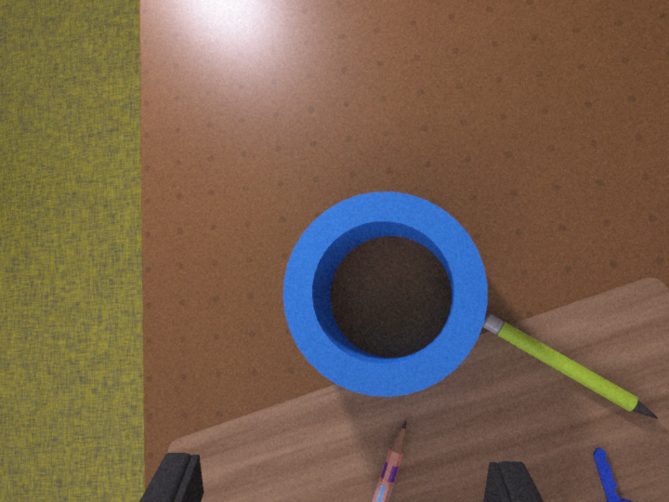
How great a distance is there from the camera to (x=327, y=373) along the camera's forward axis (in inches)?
10.46

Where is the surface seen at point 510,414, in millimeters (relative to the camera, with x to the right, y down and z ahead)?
(102, 94, 289)

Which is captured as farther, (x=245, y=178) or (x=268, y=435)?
(x=245, y=178)

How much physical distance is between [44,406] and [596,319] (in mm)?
1413

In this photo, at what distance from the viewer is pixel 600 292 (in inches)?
11.39

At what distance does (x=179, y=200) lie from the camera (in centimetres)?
35.2

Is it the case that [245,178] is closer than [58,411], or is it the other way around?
[245,178]

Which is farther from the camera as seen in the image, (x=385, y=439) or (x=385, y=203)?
(x=385, y=439)

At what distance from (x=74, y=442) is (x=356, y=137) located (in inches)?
50.74

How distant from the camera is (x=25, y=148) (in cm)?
143.1

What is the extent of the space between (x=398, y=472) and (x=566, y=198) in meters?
0.192

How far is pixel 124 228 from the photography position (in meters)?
1.332

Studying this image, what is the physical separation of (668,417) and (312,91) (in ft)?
0.951

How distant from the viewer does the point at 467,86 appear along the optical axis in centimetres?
32.2

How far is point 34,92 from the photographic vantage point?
1.452 m

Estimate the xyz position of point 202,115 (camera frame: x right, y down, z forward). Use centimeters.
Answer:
(-9.5, -9.7, 35.7)

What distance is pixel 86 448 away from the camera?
126.5cm
